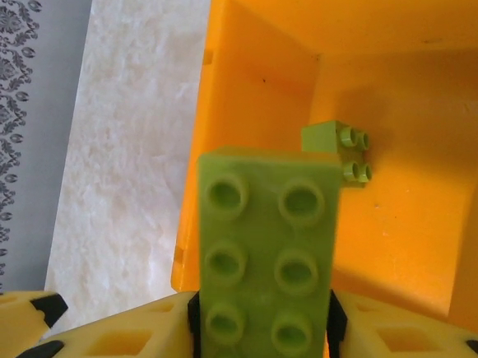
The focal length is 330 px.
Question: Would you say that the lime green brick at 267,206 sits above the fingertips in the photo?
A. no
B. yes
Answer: B

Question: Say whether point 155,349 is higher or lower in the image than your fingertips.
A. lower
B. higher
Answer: A

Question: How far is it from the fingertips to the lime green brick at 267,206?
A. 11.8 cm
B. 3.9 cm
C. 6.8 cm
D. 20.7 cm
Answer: B

